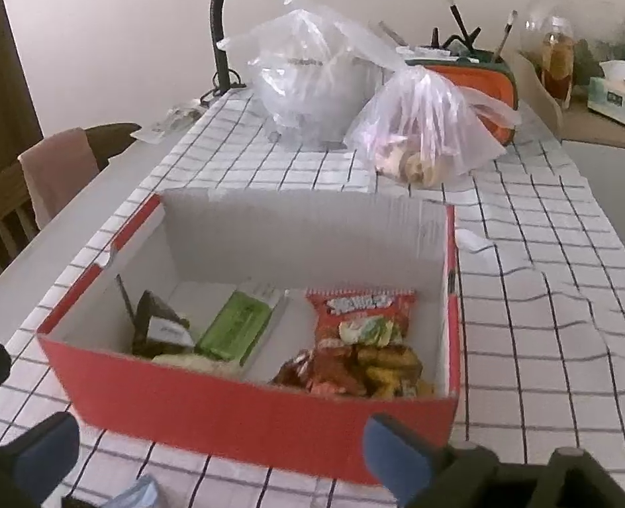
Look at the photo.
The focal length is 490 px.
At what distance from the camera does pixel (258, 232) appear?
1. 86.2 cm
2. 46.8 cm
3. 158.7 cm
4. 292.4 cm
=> 2. 46.8 cm
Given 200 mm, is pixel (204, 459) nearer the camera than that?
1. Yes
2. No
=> 2. No
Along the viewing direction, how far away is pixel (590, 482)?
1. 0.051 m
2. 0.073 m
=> 2. 0.073 m
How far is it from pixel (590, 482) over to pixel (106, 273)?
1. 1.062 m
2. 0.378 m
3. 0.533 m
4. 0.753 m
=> 2. 0.378 m
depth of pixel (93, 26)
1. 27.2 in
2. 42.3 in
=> 2. 42.3 in
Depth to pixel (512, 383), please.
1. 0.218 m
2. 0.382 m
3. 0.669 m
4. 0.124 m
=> 2. 0.382 m
